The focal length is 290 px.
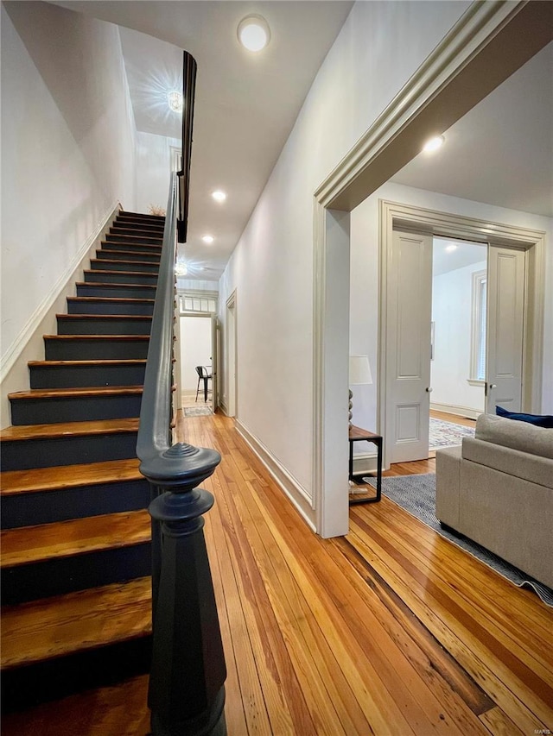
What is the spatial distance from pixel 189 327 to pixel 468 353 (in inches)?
282

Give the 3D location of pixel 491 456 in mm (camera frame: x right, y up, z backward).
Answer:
(1240, -509, -1701)

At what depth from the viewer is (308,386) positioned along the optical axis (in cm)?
214

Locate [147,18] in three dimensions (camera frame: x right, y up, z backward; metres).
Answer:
(-0.70, 1.90, -1.60)

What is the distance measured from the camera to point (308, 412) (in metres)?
2.14

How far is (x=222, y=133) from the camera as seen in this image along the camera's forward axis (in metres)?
2.45

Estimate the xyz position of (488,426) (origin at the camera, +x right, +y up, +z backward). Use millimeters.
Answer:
(1280, -354, -1777)

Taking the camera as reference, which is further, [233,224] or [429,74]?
[233,224]

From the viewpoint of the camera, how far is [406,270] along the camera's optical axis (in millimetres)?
3170

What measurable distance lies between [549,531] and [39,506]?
235 cm

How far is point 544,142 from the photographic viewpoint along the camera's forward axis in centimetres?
243

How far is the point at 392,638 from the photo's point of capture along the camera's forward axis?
125 centimetres

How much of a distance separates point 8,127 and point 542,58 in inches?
121

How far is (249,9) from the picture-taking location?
1519 mm

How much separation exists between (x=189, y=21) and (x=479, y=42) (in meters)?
1.60

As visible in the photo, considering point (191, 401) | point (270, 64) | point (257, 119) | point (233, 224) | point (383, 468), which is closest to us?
point (270, 64)

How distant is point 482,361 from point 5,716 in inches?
267

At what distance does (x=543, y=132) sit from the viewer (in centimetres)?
231

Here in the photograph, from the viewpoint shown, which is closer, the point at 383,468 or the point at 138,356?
the point at 138,356

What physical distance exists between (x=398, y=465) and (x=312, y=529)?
5.15ft

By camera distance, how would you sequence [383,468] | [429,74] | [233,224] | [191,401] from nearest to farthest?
[429,74]
[383,468]
[233,224]
[191,401]

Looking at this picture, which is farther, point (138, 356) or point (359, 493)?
point (359, 493)

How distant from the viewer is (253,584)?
1.56 meters
